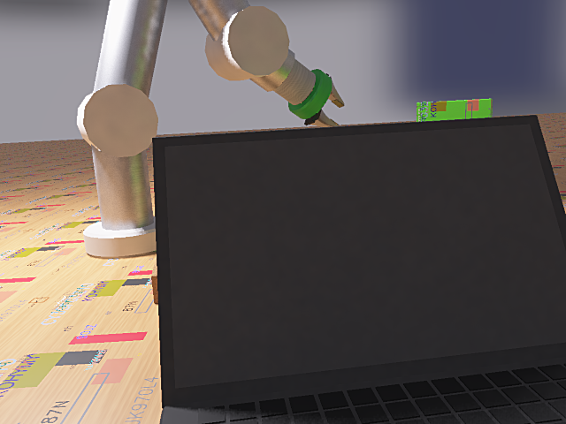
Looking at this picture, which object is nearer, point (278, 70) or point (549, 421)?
point (549, 421)

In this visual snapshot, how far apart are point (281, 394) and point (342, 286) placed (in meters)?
0.083

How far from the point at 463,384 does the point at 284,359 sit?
0.386ft

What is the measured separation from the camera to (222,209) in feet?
1.180

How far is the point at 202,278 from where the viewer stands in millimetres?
343

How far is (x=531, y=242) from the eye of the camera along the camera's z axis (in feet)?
1.225

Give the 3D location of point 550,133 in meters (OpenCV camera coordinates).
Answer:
(1.340, -0.392, 2.488)

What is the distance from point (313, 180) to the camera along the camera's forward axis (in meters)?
0.373

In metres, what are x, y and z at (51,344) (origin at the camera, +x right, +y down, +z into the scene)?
(-0.205, 0.117, 0.441)

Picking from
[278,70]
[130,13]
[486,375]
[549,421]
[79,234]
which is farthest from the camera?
[79,234]

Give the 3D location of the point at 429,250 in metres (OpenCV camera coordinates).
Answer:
(0.107, 0.028, 0.364)

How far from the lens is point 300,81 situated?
79.6 centimetres

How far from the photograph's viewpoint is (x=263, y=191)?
1.204ft

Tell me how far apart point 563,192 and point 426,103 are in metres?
0.597

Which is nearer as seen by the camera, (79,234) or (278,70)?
(278,70)

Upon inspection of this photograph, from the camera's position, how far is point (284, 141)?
14.99 inches

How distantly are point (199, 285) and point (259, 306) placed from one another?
44mm

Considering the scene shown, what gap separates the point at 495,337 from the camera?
1.145 feet

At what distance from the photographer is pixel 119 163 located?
69.5 centimetres

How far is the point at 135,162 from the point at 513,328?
21.17 inches

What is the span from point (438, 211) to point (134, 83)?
1.586 ft

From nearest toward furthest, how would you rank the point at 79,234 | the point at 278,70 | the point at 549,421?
the point at 549,421 < the point at 278,70 < the point at 79,234

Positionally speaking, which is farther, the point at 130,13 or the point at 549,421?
the point at 130,13
